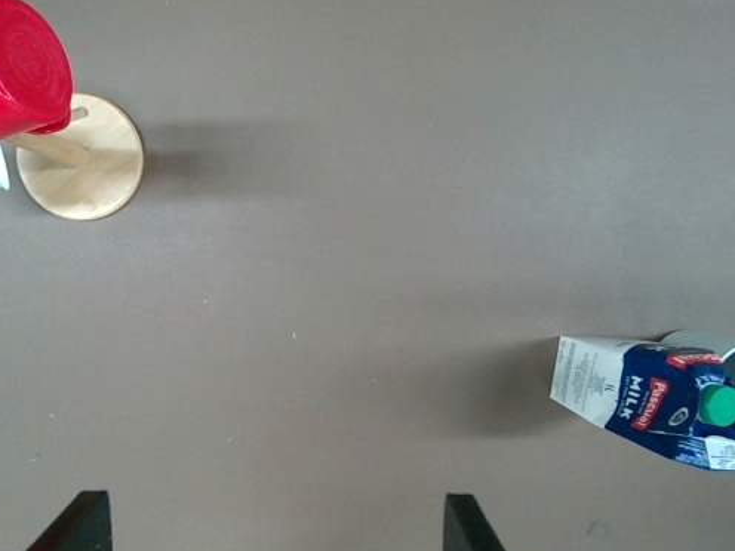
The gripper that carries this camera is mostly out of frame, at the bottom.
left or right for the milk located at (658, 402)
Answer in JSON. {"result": "right"}
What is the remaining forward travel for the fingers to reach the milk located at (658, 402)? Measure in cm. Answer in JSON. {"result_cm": 30.0}
